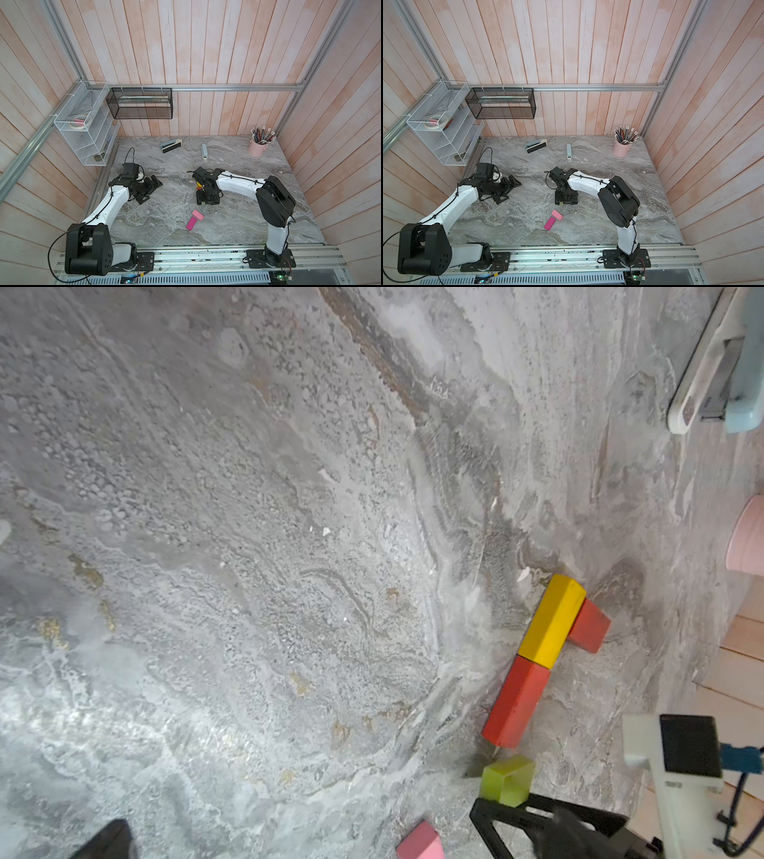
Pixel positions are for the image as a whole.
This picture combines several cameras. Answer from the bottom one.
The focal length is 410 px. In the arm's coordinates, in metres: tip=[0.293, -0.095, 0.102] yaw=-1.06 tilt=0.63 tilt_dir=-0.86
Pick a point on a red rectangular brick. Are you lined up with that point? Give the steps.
Red rectangular brick: at (516, 701)
Spot straight below the gripper: (210, 669)
Error right in the image: about 0.199 m
Error up in the image: about -0.082 m
Image right, in the arm's axes = (cos(yaw), sin(yaw)) = (cos(-1.06), sin(-1.06)) = (0.489, -0.872)
Image up, in the arm's axes = (-sin(yaw), cos(yaw)) = (0.872, 0.489)
Move = error right * image right + error up * image up = 0.199 * (0.489, -0.872) + (-0.082) * (0.872, 0.489) = (0.026, -0.214) m
Goal = tip + move = (0.293, -0.095) + (0.026, -0.214) = (0.319, -0.309) m
Length of the move = sqrt(0.026^2 + (-0.214)^2) = 0.216 m
Lined up (within 0.02 m)? 0.216 >= 0.02, so no
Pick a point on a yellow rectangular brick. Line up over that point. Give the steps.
Yellow rectangular brick: at (552, 629)
Spot straight below the gripper: (210, 669)
Error right in the image: about 0.228 m
Error up in the image: about -0.037 m (measured in the arm's xy plane; from this camera angle, the point appears above the landing spot)
Image right, in the arm's axes = (cos(yaw), sin(yaw)) = (cos(-1.06), sin(-1.06)) = (0.489, -0.872)
Image up, in the arm's axes = (-sin(yaw), cos(yaw)) = (0.872, 0.489)
Move = error right * image right + error up * image up = 0.228 * (0.489, -0.872) + (-0.037) * (0.872, 0.489) = (0.079, -0.217) m
Goal = tip + move = (0.293, -0.095) + (0.079, -0.217) = (0.372, -0.312) m
Length of the move = sqrt(0.079^2 + (-0.217)^2) = 0.231 m
Already lined up (within 0.02 m)? 0.231 >= 0.02, so no
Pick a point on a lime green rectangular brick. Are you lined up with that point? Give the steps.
Lime green rectangular brick: at (508, 780)
Spot straight below the gripper: (210, 669)
Error right in the image: about 0.188 m
Error up in the image: about -0.133 m
Image right, in the arm's axes = (cos(yaw), sin(yaw)) = (cos(-1.06), sin(-1.06)) = (0.489, -0.872)
Image up, in the arm's axes = (-sin(yaw), cos(yaw)) = (0.872, 0.489)
Move = error right * image right + error up * image up = 0.188 * (0.489, -0.872) + (-0.133) * (0.872, 0.489) = (-0.024, -0.229) m
Goal = tip + move = (0.293, -0.095) + (-0.024, -0.229) = (0.269, -0.324) m
Length of the move = sqrt((-0.024)^2 + (-0.229)^2) = 0.230 m
Lined up (within 0.02 m)? 0.230 >= 0.02, so no
